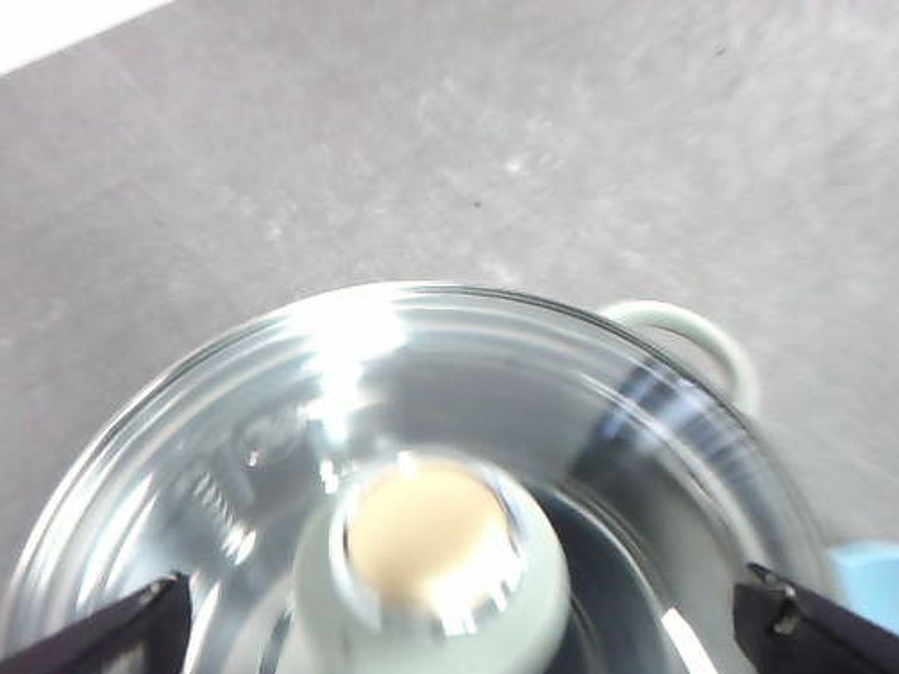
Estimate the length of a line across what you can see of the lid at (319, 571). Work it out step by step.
True size ≈ 24.2 cm
Opposite edges: (18, 571), (826, 571)
Size in pixels = 826 - 18 = 808 px
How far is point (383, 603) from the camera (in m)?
0.184
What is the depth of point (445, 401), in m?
0.304
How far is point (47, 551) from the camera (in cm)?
24.4
